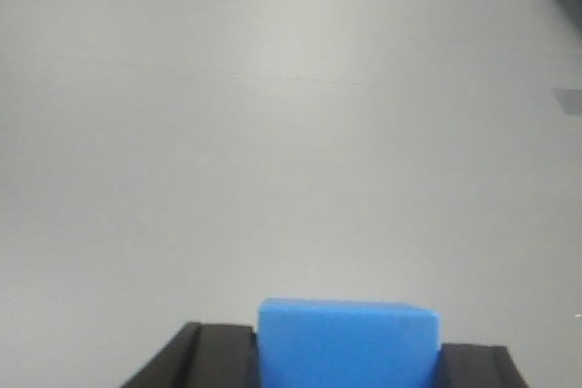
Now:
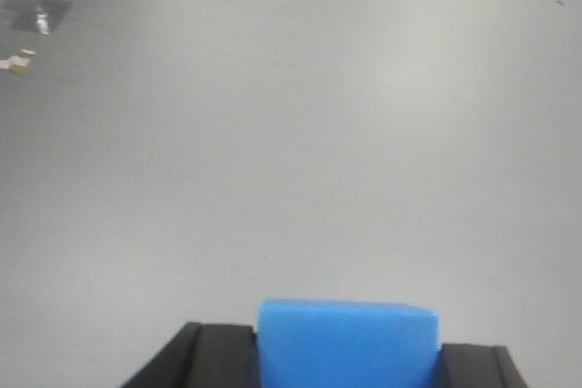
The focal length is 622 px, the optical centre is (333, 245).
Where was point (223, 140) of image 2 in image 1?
[91, 149]
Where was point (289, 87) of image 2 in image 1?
[153, 85]
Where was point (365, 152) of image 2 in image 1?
[242, 143]
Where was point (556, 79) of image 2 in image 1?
[417, 48]
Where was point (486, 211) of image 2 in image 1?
[368, 185]
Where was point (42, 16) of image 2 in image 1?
out of view
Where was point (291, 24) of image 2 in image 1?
[146, 19]
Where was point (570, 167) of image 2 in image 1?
[440, 132]
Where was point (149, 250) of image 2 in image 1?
[27, 278]
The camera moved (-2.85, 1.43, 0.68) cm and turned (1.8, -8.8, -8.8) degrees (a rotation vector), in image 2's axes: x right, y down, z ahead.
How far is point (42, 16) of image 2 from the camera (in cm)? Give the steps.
In image 1: out of view, so can't triangulate
Depth ~ 177.5 cm
